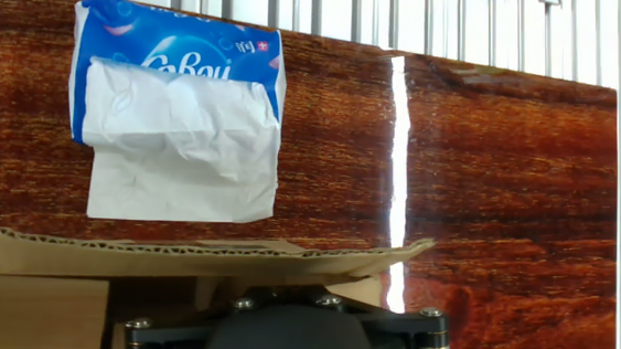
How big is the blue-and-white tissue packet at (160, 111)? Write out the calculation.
True span ≈ 13.8 cm
Edge pixels: (70, 104), (280, 122)
Apparent span = √((280 − 70)² + (122 − 104)²) = 211 px
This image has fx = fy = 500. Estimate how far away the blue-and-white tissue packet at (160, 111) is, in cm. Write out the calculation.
Distance = focal length × true span / apparent span = 500 × 13.8 / 211 = 32.7 cm
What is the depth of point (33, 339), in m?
0.28
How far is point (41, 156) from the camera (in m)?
0.35
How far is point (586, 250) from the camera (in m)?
0.56
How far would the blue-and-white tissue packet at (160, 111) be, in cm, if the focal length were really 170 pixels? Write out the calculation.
Distance = focal length × true span / apparent span = 170 × 13.8 / 211 = 11.1 cm
